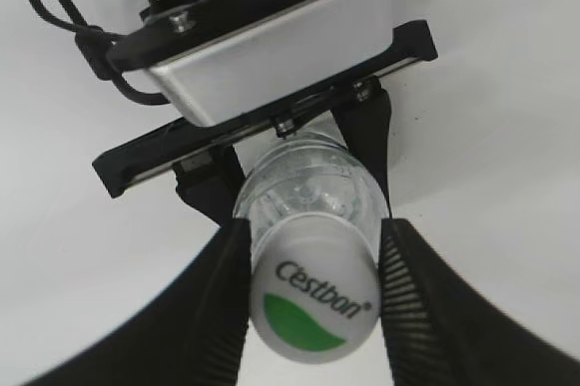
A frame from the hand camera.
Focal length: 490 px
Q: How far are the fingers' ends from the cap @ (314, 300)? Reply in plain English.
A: 0.021 meters, roughly.
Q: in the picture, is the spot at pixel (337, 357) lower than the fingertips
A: Yes.
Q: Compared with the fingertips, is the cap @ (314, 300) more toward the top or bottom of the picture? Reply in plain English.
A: The cap @ (314, 300) is nearer the bottom of the picture than the fingertips.
